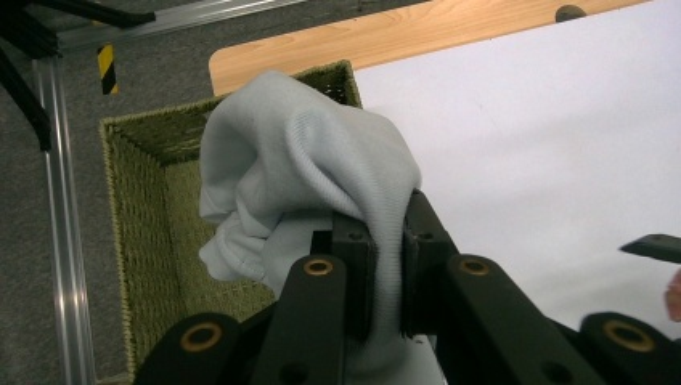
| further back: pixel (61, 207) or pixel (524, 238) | pixel (61, 207) |
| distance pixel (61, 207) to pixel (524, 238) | 51.7 inches |
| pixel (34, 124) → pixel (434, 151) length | 50.8 inches |
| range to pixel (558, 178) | 17.6 inches |
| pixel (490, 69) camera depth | 18.9 inches |
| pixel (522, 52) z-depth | 19.1 inches |
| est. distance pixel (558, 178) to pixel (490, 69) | 6.8 inches |
